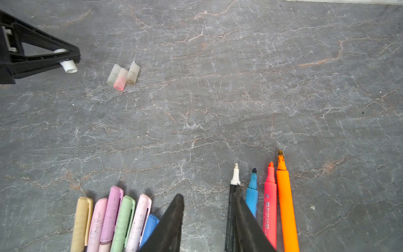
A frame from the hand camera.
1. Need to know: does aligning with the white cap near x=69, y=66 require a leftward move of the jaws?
yes
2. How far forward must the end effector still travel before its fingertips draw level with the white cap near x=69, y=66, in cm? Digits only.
17.4
